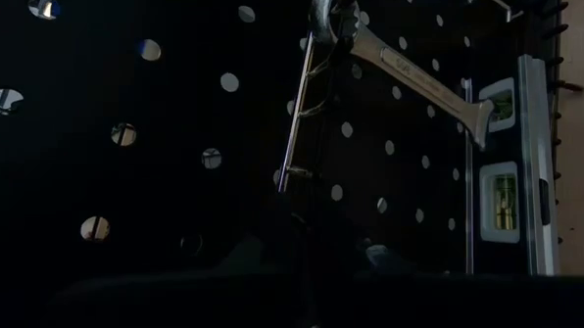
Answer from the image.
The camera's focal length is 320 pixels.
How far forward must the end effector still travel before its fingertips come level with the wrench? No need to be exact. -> ~59 millimetres
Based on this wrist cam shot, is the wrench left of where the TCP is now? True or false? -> False
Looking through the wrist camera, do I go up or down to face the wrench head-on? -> Up
